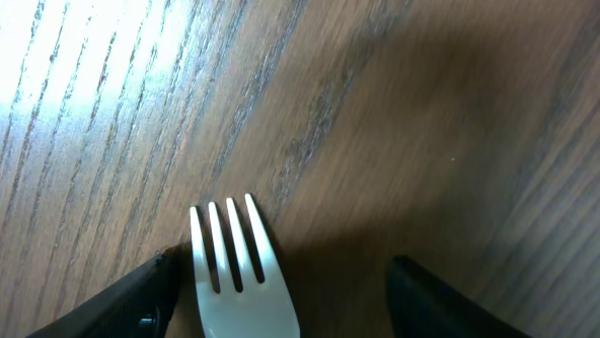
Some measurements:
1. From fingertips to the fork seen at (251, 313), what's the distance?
1.7 cm
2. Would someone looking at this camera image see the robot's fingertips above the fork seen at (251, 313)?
yes
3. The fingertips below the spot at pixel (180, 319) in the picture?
no
